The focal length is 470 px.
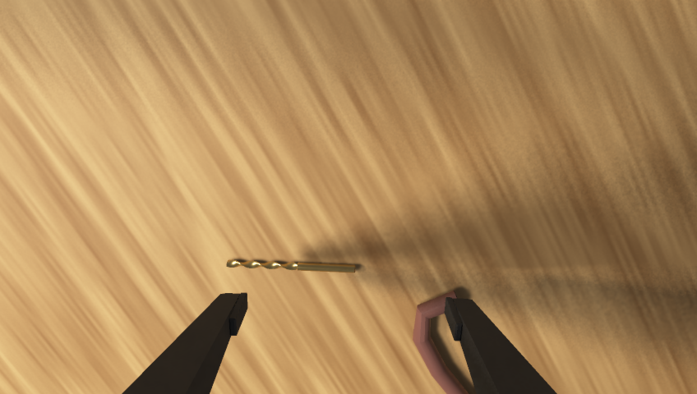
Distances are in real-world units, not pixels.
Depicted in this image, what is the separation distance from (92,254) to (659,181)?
20.9 cm

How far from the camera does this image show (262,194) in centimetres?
17.2

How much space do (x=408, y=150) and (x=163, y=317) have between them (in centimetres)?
11.7

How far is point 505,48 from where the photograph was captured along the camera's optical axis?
0.506 feet

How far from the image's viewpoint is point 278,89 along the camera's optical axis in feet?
0.53

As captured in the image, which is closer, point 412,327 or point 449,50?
point 449,50

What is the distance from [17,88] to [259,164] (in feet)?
0.29

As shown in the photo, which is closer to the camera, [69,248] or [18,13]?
[18,13]

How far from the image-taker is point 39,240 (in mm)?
182

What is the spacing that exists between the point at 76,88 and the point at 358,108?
0.10 metres

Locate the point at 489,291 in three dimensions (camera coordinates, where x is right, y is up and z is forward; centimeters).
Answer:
(5.3, -3.6, 17.8)

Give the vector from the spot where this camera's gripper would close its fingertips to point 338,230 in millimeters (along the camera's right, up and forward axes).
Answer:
(-3, 22, 23)

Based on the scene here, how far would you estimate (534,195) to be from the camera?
0.549 feet

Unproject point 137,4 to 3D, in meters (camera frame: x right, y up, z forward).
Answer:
(-0.069, 0.063, 0.156)

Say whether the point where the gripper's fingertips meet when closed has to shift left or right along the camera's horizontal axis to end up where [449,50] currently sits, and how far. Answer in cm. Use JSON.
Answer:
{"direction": "right", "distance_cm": 3.4}

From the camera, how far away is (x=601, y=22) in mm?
151

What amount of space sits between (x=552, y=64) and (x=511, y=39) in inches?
0.63

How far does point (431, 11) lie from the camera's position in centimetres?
15.2

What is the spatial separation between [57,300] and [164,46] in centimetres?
11.0

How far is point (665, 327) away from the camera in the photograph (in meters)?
0.18

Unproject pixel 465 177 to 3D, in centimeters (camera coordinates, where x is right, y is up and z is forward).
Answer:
(4.1, 0.7, 16.7)

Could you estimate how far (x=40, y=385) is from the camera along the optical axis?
0.20 meters

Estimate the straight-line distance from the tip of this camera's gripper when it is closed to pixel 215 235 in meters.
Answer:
0.06
